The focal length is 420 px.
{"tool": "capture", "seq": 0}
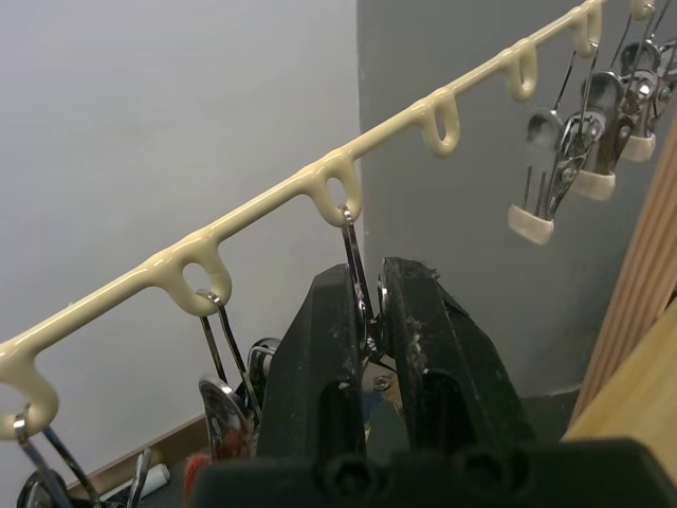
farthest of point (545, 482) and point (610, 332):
point (610, 332)
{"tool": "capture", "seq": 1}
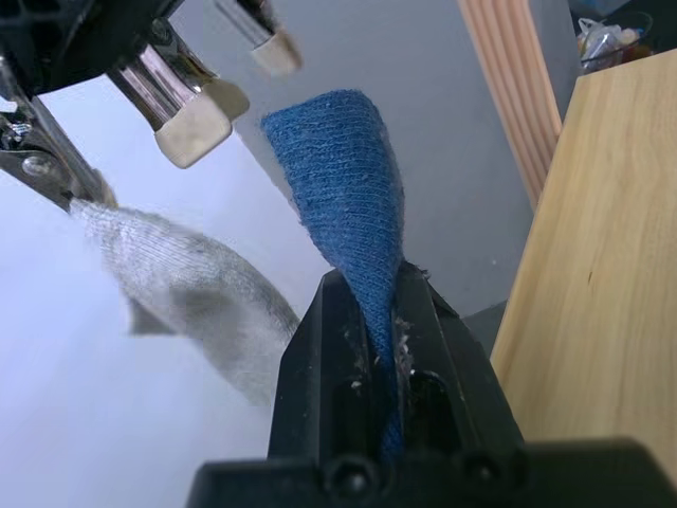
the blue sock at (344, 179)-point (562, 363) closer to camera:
blue sock at (344, 179)
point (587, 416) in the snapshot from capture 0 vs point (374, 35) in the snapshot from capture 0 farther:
point (374, 35) in the snapshot from capture 0
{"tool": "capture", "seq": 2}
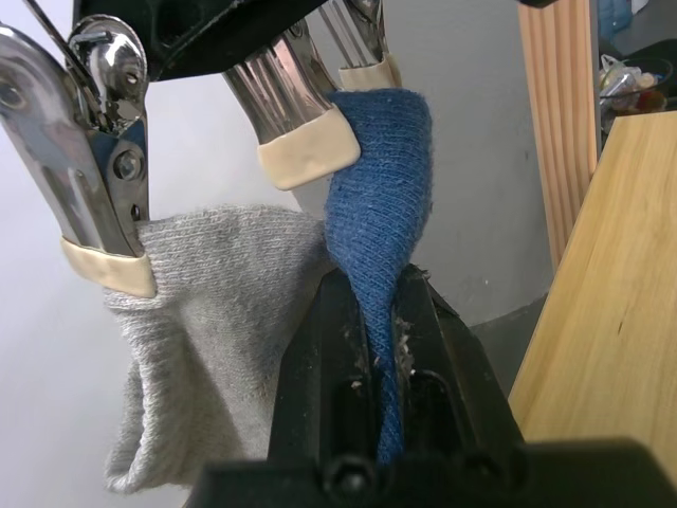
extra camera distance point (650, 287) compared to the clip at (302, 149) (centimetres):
17.5
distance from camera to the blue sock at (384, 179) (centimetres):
7.8
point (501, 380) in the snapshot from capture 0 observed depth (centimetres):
6.6
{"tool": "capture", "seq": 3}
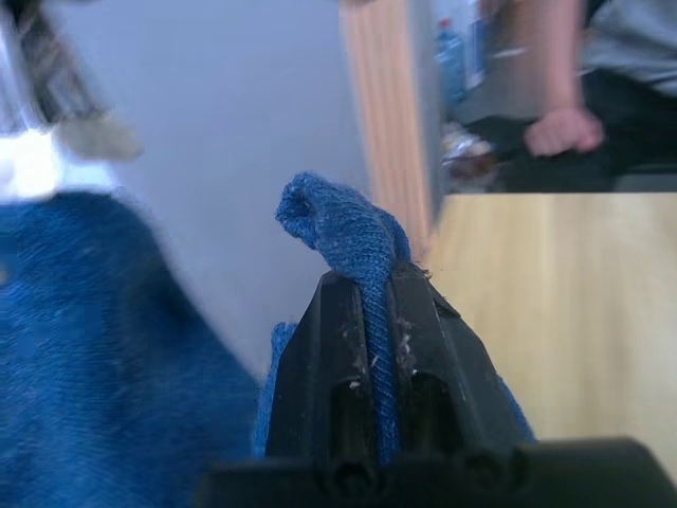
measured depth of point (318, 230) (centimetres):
9.0
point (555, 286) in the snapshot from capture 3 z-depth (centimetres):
31.3
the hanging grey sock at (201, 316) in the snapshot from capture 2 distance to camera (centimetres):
8.2
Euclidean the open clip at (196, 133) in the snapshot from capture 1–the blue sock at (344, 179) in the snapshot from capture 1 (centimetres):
5.1
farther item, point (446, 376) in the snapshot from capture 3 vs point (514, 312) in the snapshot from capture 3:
point (514, 312) in the snapshot from capture 3
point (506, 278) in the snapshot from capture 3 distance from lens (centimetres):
32.9
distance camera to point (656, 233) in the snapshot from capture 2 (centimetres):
28.4
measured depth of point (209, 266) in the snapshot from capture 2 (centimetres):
8.3
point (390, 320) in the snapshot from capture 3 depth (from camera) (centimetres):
7.1
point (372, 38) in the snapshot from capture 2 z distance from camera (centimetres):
13.1
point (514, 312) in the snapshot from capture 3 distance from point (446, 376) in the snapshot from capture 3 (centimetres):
26.5
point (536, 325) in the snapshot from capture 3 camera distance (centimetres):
28.8
